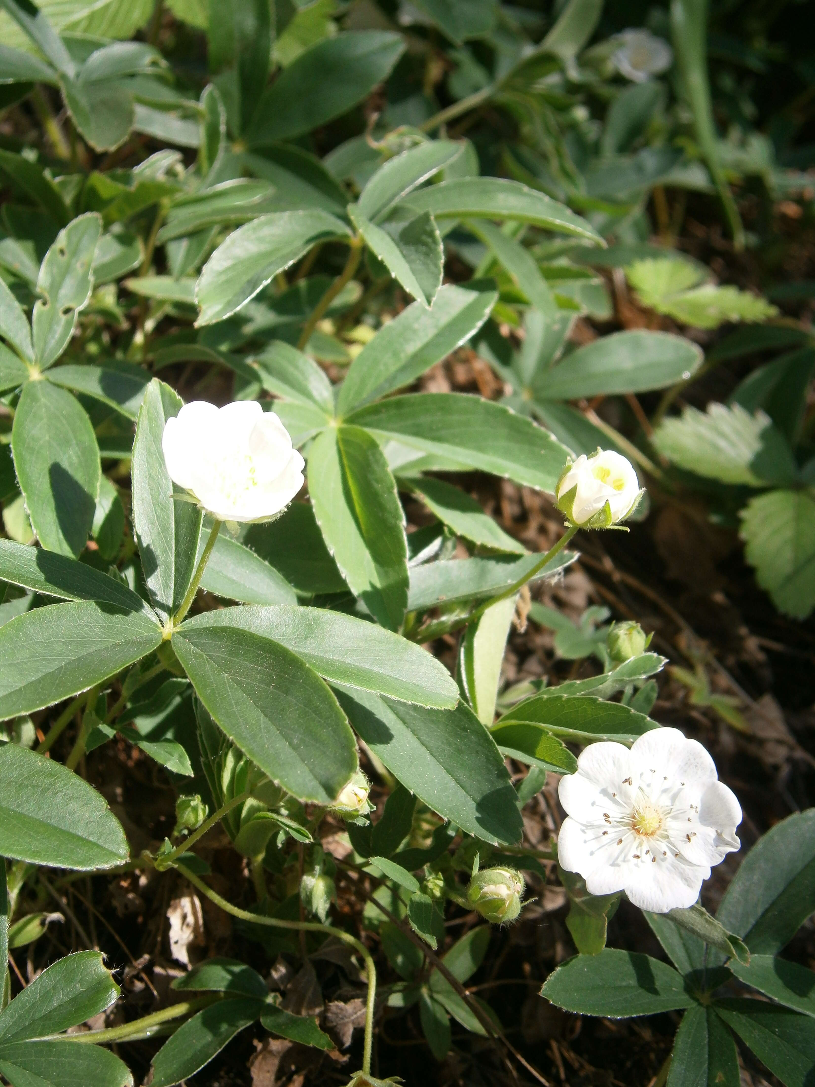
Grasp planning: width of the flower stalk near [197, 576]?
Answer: 0.1 cm
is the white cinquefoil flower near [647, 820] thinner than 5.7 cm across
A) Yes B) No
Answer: A
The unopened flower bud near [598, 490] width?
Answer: 1.1 cm
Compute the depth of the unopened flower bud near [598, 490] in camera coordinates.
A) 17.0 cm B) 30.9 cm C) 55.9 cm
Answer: A
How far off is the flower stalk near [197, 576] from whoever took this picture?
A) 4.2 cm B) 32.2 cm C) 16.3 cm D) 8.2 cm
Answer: C
